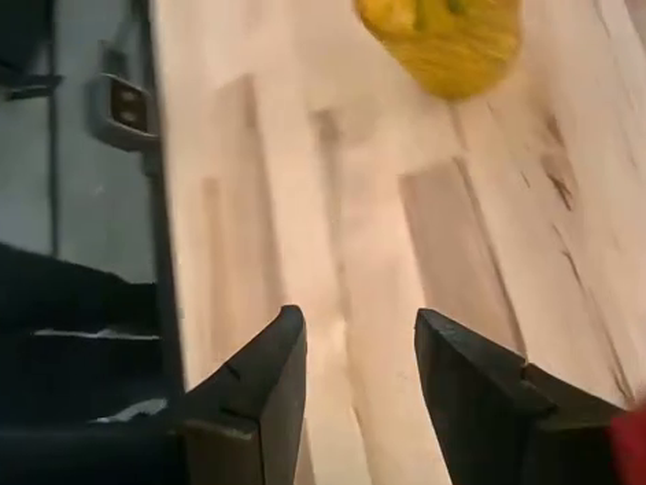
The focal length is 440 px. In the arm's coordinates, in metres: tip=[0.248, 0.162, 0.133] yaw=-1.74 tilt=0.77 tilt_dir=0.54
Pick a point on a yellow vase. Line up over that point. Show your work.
Yellow vase: at (440, 40)
Where the gripper would land: (491, 330)
Gap right in the picture: about -0.001 m
Gap up in the picture: about 0.132 m
Picture right, in the arm's axes = (cos(yaw), sin(yaw)) = (cos(-1.74), sin(-1.74)) = (-0.168, -0.986)
Picture up, in the arm's axes = (-sin(yaw), cos(yaw)) = (0.986, -0.168)
Move = gap right * picture right + gap up * picture up = -0.001 * (-0.168, -0.986) + 0.132 * (0.986, -0.168) = (0.130, -0.021) m
Goal = tip + move = (0.248, 0.162) + (0.130, -0.021) = (0.378, 0.141) m
Length of the move = sqrt(0.130^2 + (-0.021)^2) = 0.132 m
Lined up already (within 0.02 m)? 0.132 >= 0.02, so no
